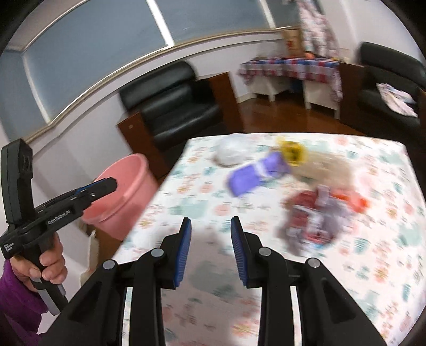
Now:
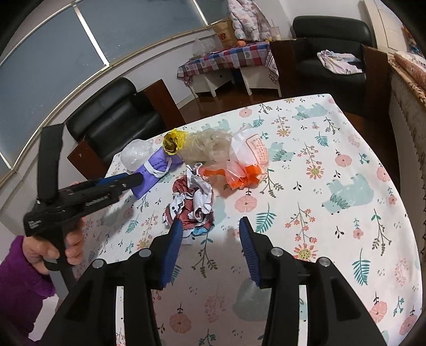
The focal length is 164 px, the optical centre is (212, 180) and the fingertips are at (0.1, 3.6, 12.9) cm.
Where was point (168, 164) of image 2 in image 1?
[280, 171]
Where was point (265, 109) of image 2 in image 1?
[357, 143]
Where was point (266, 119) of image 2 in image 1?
[360, 153]
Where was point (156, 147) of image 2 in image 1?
[254, 147]
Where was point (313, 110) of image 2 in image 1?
[392, 157]
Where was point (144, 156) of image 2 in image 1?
[243, 154]
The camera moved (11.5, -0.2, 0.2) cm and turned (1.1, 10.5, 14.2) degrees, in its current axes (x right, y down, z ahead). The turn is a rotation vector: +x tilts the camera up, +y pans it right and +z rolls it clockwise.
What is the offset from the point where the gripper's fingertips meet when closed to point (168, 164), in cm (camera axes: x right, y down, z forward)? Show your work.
Match in image 1: (280, 171)
Lens distortion: small
With the camera's turn undone = (280, 171) rotated by (-1.1, -10.5, -14.2) degrees = (244, 163)
Disparity in x = 244 − 168 = 76 px
Pixels from centre = 244 − 212 = 32 px
Depth = (focal length × move right − pixels from centre × move ahead) ÷ disparity = (164 × 11.5 − 32 × 0.2) ÷ 76 = (1886 − 6.4) ÷ 76 = 1879.6 ÷ 76 = 24.7 cm
Right of the camera ≈ -6.8 cm
Down from the camera ≈ -2.6 cm
From the fingertips = (right, down, depth) − fingertips = (-6.8, -2.6, 24.7) − (0.1, 3.6, 12.9) = (-6.9, -6.2, 11.8) cm
Between the fingers? no
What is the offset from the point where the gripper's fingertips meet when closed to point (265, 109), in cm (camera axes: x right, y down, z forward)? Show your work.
Match in image 1: (357, 143)
Lens distortion: too large to triangulate
Depth ≈ 25.7 cm
Right of the camera ≈ 9.4 cm
Down from the camera ≈ -12.4 cm
From the fingertips = (right, down, depth) − fingertips = (9.4, -12.4, 25.7) − (0.1, 3.6, 12.9) = (9.3, -16.0, 12.8) cm
Between the fingers? no
